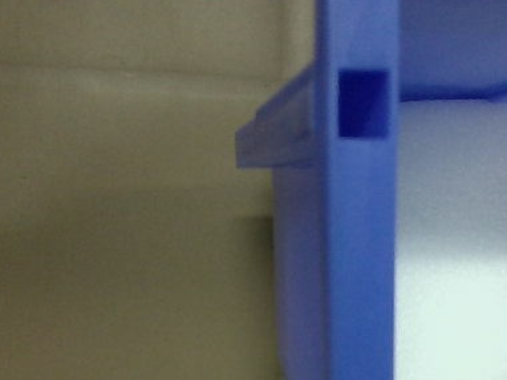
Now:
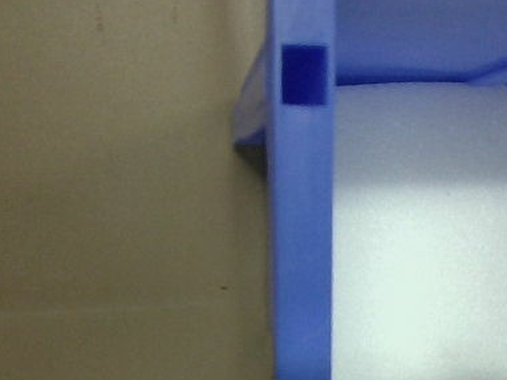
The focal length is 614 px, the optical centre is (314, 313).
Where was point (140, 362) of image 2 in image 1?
[185, 140]
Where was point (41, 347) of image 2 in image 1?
[100, 116]
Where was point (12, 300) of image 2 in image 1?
[79, 69]
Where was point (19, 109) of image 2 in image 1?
out of view
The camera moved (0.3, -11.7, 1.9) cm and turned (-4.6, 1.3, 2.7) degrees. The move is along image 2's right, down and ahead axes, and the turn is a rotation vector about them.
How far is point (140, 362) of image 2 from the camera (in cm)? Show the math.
Same point in image 1: (185, 140)
Lens distortion: small
Corrected for the turn = (185, 140) rotated by (4.6, -1.3, -2.7) degrees = (157, 91)
Parallax in y = 91 - 362 = -271 px
Pixels from centre = 91 - 313 = -222 px
Depth = (focal length * move down - pixels from centre * move ahead) / parallax = (614 * (-11.7) - (-222) * 1.9) / (-271) = (-7183.8 - (-421.8)) / (-271) = -6762 / (-271) = 25.0 cm
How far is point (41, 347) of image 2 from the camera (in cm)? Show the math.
Same point in image 1: (100, 116)
Lens distortion: small
Corrected for the turn = (100, 116) rotated by (4.6, -1.3, -2.7) degrees = (67, 69)
Parallax in y = 69 - 347 = -278 px
Pixels from centre = 69 - 313 = -244 px
Depth = (focal length * move down - pixels from centre * move ahead) / parallax = (614 * (-11.7) - (-244) * 1.9) / (-278) = (-7183.8 - (-463.6)) / (-278) = -6720.2 / (-278) = 24.2 cm
